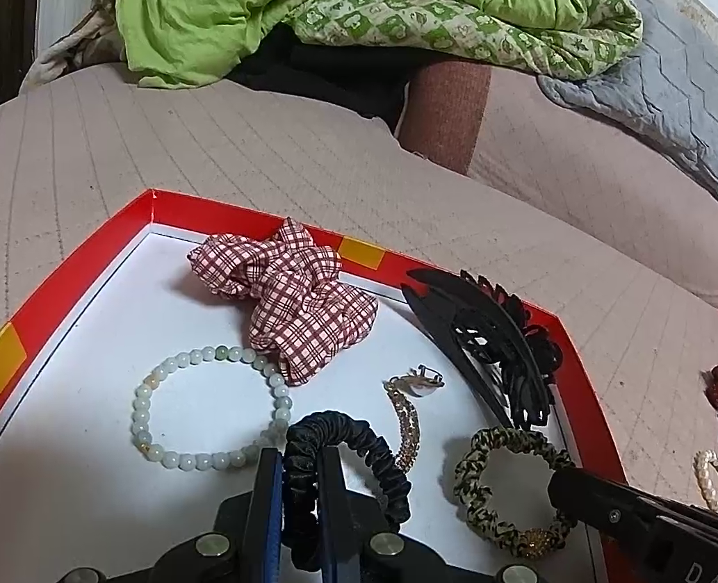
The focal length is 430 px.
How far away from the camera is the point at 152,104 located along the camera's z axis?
42.0cm

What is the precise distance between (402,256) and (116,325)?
0.152 m

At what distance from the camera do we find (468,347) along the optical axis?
0.707 ft

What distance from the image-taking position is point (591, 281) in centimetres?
41.5

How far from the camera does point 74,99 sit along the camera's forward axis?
0.399 metres

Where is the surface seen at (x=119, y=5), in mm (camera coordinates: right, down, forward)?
(-317, -431, 442)

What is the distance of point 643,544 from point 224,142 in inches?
16.61

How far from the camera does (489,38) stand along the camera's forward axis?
0.512 metres

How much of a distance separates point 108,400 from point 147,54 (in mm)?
504

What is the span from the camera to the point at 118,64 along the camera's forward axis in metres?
0.512

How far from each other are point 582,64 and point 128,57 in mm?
637

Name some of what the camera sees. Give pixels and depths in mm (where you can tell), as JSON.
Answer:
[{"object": "red-rimmed box", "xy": [3, 359], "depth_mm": 110}, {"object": "gold chain", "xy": [406, 415]}, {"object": "red checked scrunchie", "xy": [298, 297], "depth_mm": 168}, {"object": "pale green bead bracelet", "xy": [166, 422]}, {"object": "black hair clip", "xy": [493, 338], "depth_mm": 206}, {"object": "black satin scrunchie", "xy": [368, 449], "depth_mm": 133}]

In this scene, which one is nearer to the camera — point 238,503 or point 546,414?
point 238,503

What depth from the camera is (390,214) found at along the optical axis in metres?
0.359

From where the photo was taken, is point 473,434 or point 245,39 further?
point 245,39

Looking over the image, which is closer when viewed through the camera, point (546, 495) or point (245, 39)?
point (546, 495)

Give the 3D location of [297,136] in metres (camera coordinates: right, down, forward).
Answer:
(-0.062, -0.170, 0.440)

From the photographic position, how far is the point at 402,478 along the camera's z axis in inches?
5.12
